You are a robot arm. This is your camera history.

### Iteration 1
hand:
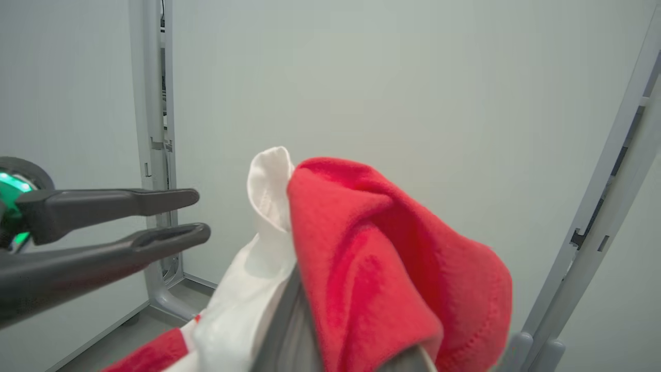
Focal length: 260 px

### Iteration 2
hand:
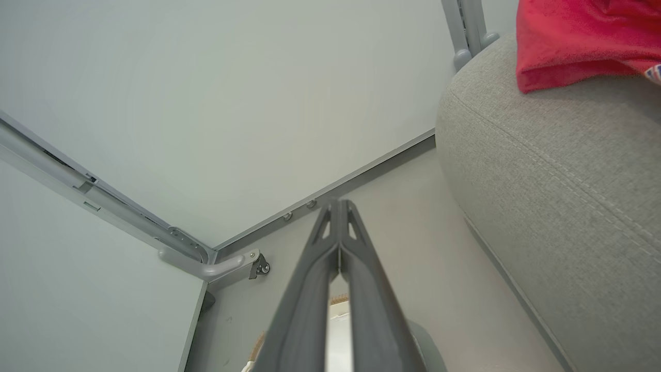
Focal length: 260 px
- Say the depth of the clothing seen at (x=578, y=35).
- 177 mm
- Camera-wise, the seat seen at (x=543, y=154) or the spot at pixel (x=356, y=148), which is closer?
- the seat seen at (x=543, y=154)
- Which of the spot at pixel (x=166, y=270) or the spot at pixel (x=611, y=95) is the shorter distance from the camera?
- the spot at pixel (x=611, y=95)
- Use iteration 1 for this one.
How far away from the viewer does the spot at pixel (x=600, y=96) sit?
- 420 mm
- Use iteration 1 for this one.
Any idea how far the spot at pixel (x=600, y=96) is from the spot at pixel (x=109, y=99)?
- 928 mm
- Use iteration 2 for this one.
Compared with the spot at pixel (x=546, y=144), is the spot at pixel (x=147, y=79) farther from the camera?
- yep
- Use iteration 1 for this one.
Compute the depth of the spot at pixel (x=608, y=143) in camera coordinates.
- 439 mm
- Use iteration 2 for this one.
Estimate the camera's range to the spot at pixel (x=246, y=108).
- 617 mm
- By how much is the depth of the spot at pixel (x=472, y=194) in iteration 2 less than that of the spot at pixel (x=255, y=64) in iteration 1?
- 240 mm
